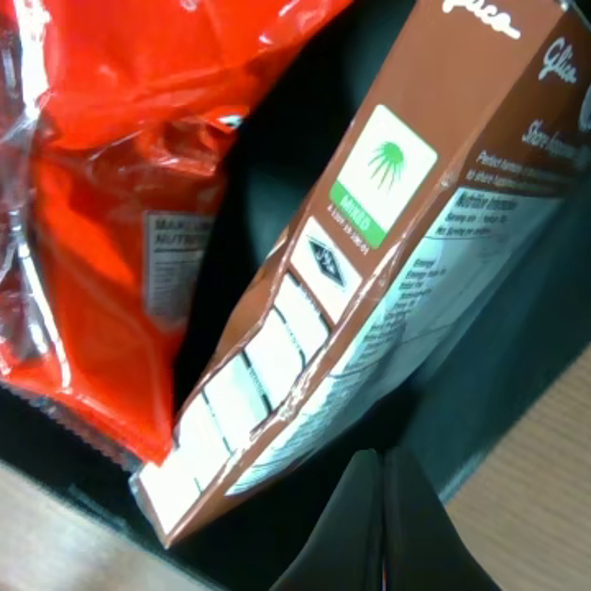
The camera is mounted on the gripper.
1. Quick check: is the snack bag at column 40, row 178 left or right of the hand in the frame?
Left.
2. Right or left — which way should the gripper go to line up with the brown snack carton at column 499, row 105?
Right.
3. Can you tell me whether moving the gripper 0.06 m forward would bring its fingertips beyond the snack bag at column 40, row 178?
Yes.
